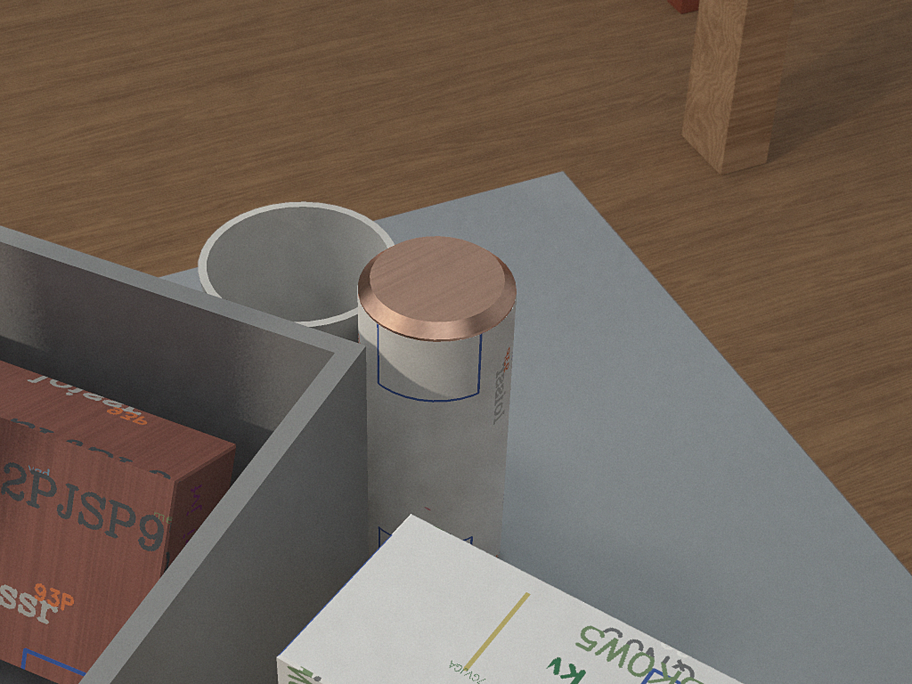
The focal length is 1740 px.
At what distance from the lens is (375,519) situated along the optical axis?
0.631 m

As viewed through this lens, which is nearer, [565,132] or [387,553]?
[387,553]

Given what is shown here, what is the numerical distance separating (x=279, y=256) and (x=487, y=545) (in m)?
0.134

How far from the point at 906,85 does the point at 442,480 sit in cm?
169.6

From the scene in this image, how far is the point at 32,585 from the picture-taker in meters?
0.584

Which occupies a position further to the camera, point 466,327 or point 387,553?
point 466,327

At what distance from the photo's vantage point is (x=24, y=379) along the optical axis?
23.80 inches

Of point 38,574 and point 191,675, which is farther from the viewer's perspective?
point 38,574

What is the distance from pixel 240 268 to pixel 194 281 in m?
0.136

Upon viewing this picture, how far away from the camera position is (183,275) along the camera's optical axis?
0.786 meters

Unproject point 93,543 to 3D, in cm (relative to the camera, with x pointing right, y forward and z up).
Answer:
(-11.9, 57.0, -6.6)

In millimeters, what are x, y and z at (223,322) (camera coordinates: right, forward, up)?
(-78, 584, 6)

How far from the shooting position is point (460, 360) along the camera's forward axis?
56.8 centimetres

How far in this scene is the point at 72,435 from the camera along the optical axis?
569mm

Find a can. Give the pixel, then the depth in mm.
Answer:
[437, 386], 574 mm

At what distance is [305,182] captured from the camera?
1977 millimetres

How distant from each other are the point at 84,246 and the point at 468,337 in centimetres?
138.2

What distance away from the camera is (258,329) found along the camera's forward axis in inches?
22.76
